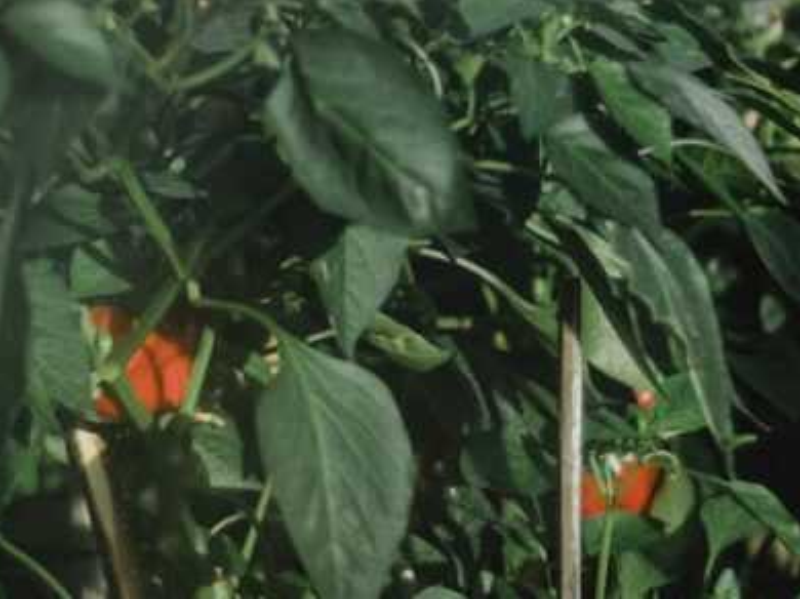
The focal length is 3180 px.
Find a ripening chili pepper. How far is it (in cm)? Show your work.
Location: (148, 364)
Opposite edges: (115, 306), (173, 411)
Apparent size = √((173 - 115)² + (411 - 306)²) = 120 px
Real size ≈ 5.9 cm
Distance from the camera = focal length · real size / apparent size = 3180 · 5.9 / 120 = 156.3 cm
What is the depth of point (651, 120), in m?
1.437
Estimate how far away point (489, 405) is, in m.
1.648
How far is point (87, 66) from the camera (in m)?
1.241
